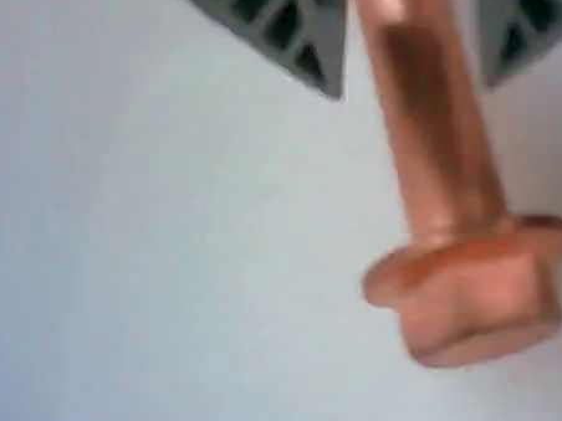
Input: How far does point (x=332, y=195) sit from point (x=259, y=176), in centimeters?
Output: about 2.0 cm
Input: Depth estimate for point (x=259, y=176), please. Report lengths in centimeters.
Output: about 12.8 cm
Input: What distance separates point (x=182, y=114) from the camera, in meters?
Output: about 0.120 m
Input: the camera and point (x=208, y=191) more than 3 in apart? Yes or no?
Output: yes
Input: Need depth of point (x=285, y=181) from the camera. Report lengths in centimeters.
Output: about 13.1 cm
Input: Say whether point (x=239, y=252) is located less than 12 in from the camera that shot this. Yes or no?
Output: yes
